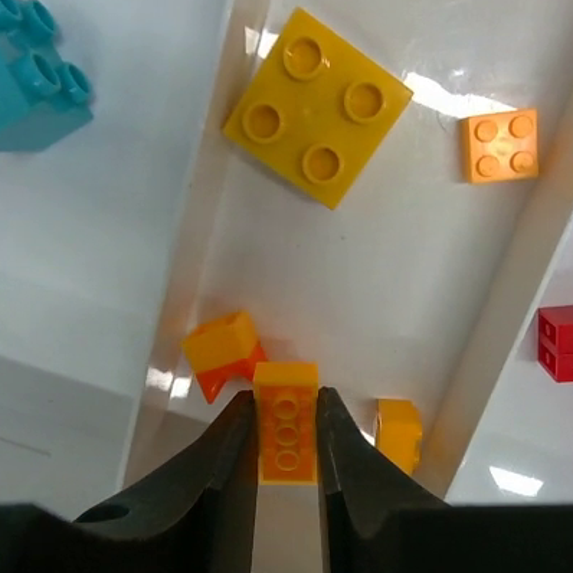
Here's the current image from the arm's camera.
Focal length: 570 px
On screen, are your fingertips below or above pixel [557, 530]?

above

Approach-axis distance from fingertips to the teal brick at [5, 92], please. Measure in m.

0.033 m

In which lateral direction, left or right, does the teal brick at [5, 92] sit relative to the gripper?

left

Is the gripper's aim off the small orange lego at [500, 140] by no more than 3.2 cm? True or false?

false

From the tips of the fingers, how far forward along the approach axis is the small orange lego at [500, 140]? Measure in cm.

3.9 cm

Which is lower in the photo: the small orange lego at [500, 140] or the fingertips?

the fingertips

